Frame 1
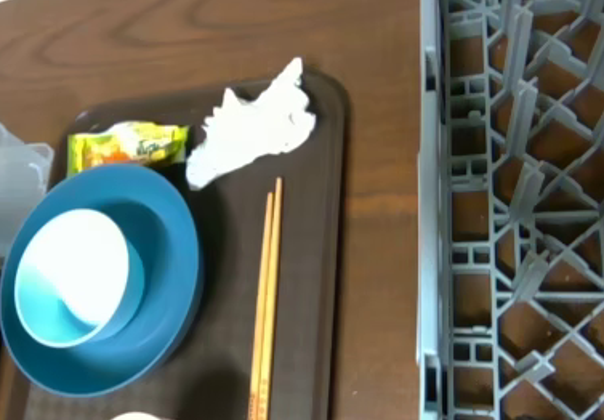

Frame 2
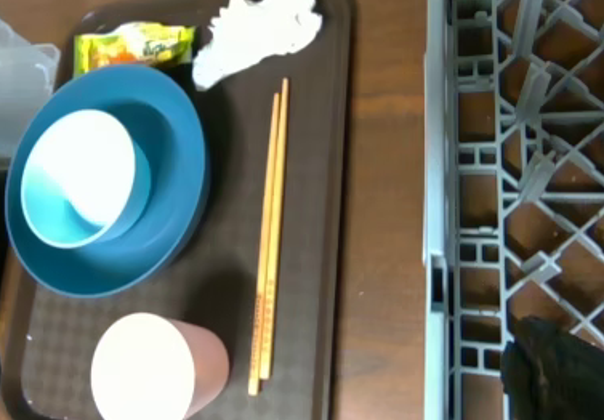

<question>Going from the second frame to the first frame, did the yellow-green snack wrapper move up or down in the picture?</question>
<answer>Down</answer>
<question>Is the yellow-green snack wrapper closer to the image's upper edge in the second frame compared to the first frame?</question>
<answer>Yes</answer>
